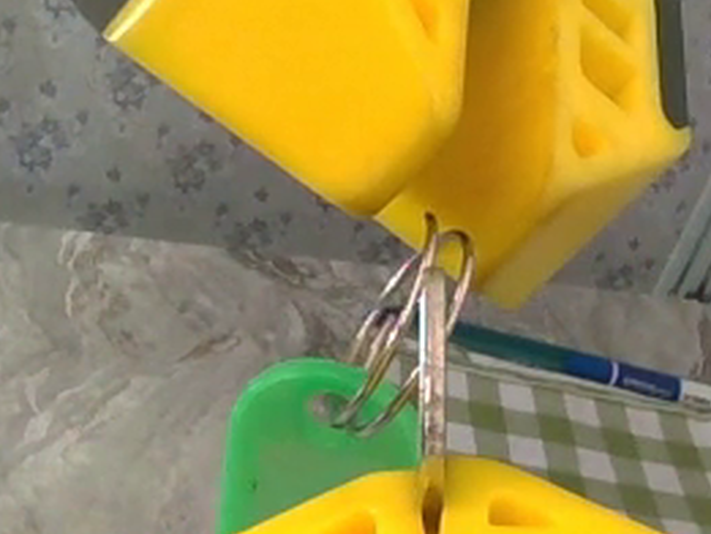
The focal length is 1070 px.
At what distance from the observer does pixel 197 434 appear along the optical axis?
25.81 inches

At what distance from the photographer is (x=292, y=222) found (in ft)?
2.904

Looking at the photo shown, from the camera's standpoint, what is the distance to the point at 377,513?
85 millimetres

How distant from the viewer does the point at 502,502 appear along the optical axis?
86mm

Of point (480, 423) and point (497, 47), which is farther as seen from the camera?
point (480, 423)

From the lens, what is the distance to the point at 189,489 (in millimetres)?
622

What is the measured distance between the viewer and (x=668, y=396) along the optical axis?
790 mm

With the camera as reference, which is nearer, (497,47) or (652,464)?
(497,47)

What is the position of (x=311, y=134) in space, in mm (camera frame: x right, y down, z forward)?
(-4, -13, 105)

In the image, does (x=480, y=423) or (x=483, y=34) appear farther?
(x=480, y=423)

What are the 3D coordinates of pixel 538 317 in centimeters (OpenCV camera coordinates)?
(14.6, 3.9, 85.6)

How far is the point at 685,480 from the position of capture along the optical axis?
28.51 inches

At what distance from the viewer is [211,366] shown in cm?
70.7

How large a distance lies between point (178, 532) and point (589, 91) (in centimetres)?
51.6

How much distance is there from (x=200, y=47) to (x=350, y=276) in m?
0.719

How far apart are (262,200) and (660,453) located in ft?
1.180

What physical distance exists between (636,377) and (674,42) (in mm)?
673

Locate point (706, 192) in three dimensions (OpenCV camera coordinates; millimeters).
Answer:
(319, -68, 949)

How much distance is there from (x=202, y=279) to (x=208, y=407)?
128 millimetres

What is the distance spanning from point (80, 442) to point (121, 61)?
0.287 m

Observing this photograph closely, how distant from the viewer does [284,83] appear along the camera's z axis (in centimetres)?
10.5
